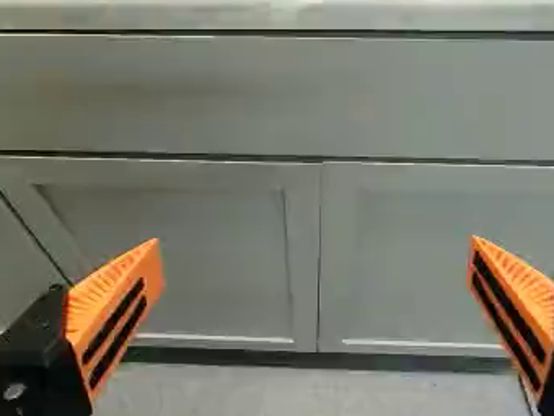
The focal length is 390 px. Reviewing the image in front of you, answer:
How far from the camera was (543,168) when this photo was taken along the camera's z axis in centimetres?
45.4

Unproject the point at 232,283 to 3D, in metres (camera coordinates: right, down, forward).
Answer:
(-0.078, 0.130, 0.723)

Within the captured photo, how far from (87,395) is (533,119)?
1.526 ft

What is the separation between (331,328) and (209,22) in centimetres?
65.6

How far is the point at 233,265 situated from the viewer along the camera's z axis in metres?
0.68

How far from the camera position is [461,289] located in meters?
0.68

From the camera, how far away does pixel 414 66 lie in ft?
1.22

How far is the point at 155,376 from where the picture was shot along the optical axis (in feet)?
3.24

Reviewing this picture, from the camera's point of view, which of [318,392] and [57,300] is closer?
[57,300]

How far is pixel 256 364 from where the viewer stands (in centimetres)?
98.6

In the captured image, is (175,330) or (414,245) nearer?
(414,245)

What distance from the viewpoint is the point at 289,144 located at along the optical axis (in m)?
0.46

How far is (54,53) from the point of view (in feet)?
1.32

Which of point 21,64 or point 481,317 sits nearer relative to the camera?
point 21,64

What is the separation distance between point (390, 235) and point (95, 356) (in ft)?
1.63

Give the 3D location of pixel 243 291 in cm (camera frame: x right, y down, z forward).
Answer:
(-5.9, 14.8, 74.2)

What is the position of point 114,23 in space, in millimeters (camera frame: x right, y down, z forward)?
(-157, -179, 372)

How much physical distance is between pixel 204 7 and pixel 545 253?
0.59 meters

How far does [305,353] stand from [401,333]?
269 mm

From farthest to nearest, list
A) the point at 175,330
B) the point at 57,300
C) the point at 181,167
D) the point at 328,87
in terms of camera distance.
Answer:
the point at 175,330 > the point at 181,167 > the point at 328,87 > the point at 57,300

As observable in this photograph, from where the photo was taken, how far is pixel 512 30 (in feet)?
1.09

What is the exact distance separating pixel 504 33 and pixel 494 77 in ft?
0.15

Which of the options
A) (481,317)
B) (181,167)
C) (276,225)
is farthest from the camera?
(481,317)
